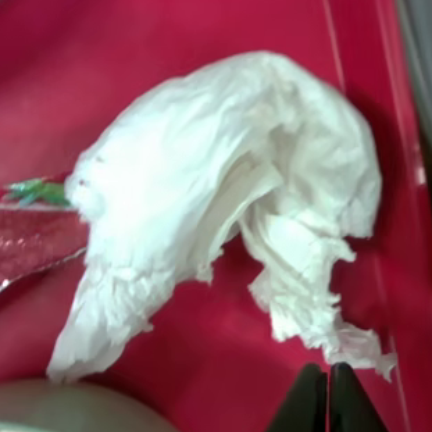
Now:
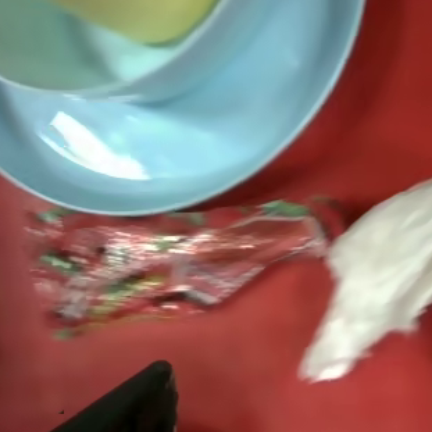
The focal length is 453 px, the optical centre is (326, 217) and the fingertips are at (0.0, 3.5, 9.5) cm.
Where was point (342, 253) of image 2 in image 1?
[91, 178]
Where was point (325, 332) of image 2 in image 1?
[84, 305]
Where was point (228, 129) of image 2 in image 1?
out of view
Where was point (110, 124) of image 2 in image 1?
out of view
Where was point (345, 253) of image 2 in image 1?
[96, 177]
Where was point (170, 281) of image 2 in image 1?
out of view
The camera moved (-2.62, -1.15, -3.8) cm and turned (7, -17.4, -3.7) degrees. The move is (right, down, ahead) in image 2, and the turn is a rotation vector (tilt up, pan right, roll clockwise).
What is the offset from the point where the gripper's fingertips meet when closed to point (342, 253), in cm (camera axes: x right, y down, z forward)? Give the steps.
Same point in image 1: (91, 178)
Lens distortion: small
Corrected for the turn = (91, 178) rotated by (-7, 17.4, 3.7) degrees = (248, 226)
Disparity in x = 248 − 342 = -94 px
Pixels from centre = 248 − 326 = -78 px
Depth = (focal length × move right − pixels from centre × move ahead) ÷ disparity = (453 × (-2.62) − (-78) × (-3.8)) ÷ (-94) = (-1186.86 − 296.4) ÷ (-94) = -1483.26 ÷ (-94) = 15.8 cm
Right of the camera = (x − centre x) × depth ÷ focal length = (342 − 326) × 15.8 ÷ 453 = 0.6 cm
Down from the camera = (y − centre y) × depth ÷ focal length = (253 − 217) × 15.8 ÷ 453 = 1.3 cm
From the fingertips = (right, down, depth) − fingertips = (0.6, 1.3, 15.8) − (0.0, 3.5, 9.5) = (0.6, -2.2, 6.3) cm
Is that point where the fingertips would close? no
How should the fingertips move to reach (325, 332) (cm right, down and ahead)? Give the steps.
Same point in image 1: (84, 305)
Lens distortion: small
Corrected for the turn = (84, 305) rotated by (-7, 17.4, 3.7) degrees = (230, 341)
Disparity in x = 230 − 325 = -95 px
Pixels from centre = 230 − 326 = -96 px
Depth = (focal length × move right − pixels from centre × move ahead) ÷ disparity = (453 × (-2.62) − (-96) × (-3.8)) ÷ (-95) = (-1186.86 − 364.8) ÷ (-95) = -1551.66 ÷ (-95) = 16.3 cm
Right of the camera = (x − centre x) × depth ÷ focal length = (325 − 326) × 16.3 ÷ 453 = 0.0 cm
Down from the camera = (y − centre y) × depth ÷ focal length = (332 − 217) × 16.3 ÷ 453 = 4.1 cm
From the fingertips = (right, down, depth) − fingertips = (0.0, 4.1, 16.3) − (0.0, 3.5, 9.5) = (0.0, 0.6, 6.8) cm
Is that point where the fingertips would close? no
